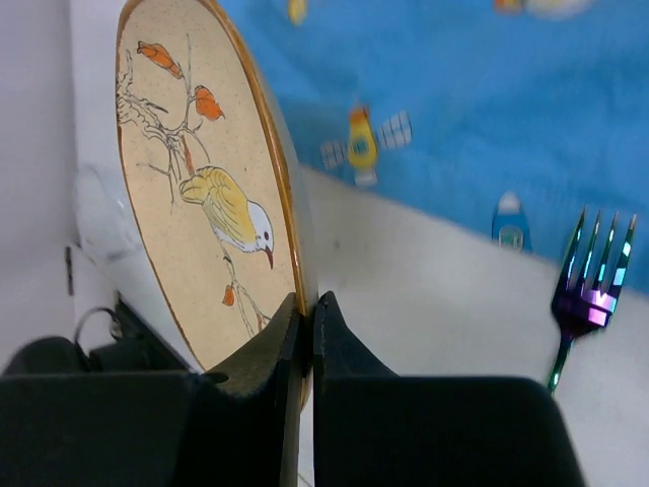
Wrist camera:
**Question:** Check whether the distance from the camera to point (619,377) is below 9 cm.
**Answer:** no

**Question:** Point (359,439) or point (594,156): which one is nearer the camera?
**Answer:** point (359,439)

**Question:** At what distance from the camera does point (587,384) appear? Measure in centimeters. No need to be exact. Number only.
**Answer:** 18

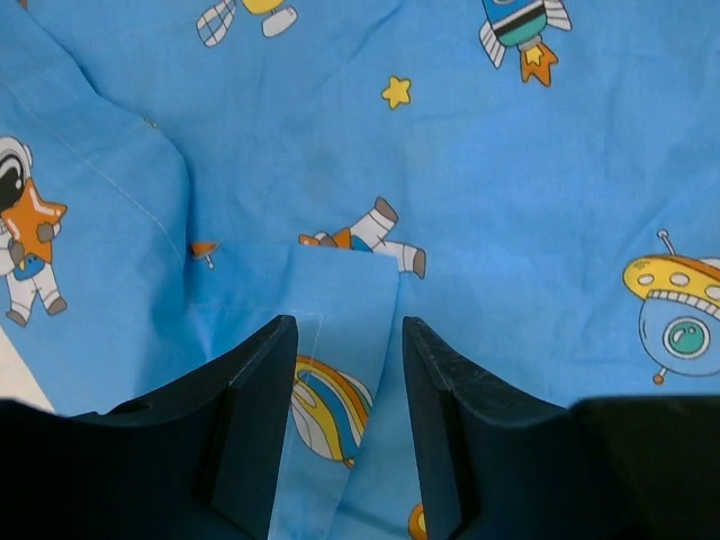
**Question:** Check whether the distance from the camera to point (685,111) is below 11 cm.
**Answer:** no

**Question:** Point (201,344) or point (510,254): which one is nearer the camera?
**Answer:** point (510,254)

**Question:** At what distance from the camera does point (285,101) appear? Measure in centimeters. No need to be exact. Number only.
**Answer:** 19

